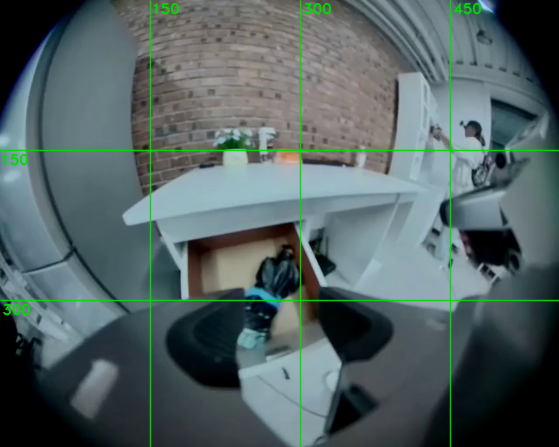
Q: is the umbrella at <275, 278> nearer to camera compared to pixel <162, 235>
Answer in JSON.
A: {"answer": false}
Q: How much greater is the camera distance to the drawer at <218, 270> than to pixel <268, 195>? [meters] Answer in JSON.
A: {"answer_m": 0.143}
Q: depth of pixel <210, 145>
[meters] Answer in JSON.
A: {"answer_m": 0.575}
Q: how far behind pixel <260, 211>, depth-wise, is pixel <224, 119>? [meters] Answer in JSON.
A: {"answer_m": 0.285}
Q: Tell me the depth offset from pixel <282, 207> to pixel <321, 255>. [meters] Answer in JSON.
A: {"answer_m": 0.788}
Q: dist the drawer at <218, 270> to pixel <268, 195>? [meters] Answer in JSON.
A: {"answer_m": 0.271}
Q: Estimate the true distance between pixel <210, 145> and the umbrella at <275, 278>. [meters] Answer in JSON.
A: {"answer_m": 0.693}
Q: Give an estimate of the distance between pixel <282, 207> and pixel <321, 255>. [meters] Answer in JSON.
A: {"answer_m": 0.909}
